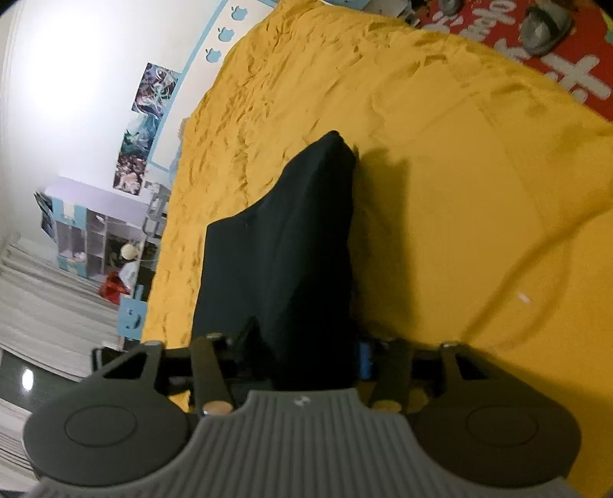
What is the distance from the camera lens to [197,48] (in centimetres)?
146.5

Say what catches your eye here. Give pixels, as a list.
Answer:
- black fabric pants [283,245]

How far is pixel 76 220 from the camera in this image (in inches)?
89.46

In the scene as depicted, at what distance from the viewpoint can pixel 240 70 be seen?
3.828 feet

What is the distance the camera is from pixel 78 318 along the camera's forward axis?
261.7 cm

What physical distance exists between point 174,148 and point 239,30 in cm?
112.5

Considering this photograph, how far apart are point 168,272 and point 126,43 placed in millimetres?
1735

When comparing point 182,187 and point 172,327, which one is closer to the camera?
point 172,327

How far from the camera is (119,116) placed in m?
1.810

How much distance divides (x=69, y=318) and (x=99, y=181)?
1.699m

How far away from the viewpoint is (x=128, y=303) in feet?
8.111

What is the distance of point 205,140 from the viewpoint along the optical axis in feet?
4.812

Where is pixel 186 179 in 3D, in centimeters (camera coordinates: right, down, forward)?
(-69.9, -46.0, 154.5)

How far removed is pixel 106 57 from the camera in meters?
1.365

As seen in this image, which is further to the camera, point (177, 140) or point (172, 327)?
point (177, 140)

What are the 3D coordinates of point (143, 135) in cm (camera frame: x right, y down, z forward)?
(-138.5, -104.2, 200.4)

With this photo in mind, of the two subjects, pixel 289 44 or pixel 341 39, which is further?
pixel 289 44

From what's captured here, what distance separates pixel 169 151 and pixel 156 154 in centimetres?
14.1
